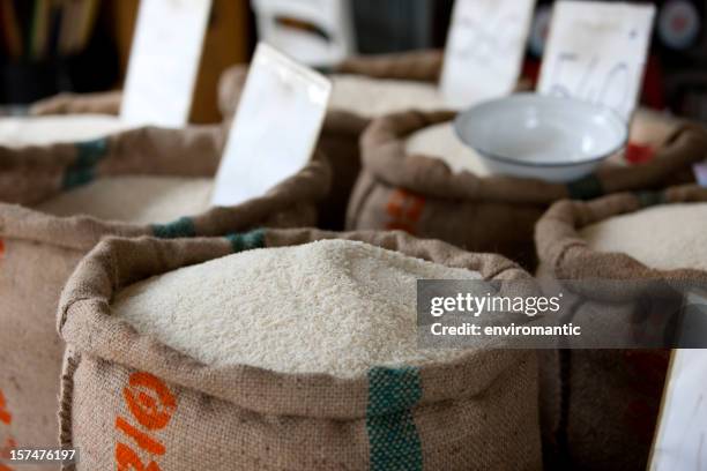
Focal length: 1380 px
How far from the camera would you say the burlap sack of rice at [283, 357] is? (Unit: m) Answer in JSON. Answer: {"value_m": 1.35}
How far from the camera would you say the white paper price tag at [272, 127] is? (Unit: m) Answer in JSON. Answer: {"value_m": 1.81}
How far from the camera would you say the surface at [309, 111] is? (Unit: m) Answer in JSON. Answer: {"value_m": 1.75}
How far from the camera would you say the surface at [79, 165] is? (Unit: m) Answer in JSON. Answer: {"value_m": 1.90}
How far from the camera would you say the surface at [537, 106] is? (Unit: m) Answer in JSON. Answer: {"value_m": 1.98}
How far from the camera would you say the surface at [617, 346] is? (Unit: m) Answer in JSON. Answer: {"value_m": 1.53}
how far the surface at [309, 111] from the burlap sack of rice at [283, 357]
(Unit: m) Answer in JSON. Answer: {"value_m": 0.49}
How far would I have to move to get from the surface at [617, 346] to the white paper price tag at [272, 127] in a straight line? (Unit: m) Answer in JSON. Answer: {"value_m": 0.55}
